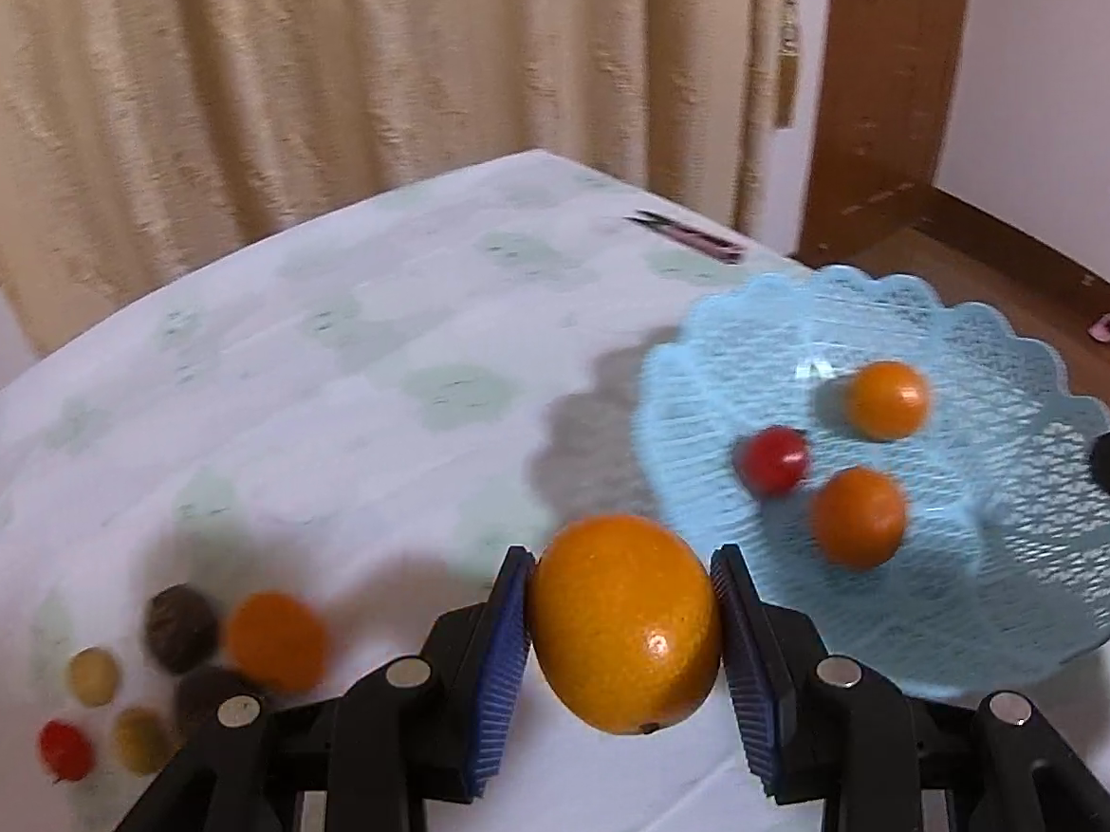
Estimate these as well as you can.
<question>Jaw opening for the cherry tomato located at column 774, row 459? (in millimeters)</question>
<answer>31 mm.</answer>
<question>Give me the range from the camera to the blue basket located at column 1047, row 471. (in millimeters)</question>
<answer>217 mm.</answer>
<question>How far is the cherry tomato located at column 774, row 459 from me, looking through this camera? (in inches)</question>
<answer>9.1 in.</answer>
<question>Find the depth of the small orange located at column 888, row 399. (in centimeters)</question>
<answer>24.4 cm.</answer>
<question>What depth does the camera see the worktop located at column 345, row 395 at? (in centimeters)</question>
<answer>29.2 cm.</answer>
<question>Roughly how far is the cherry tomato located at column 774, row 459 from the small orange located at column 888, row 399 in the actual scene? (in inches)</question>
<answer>2.6 in.</answer>
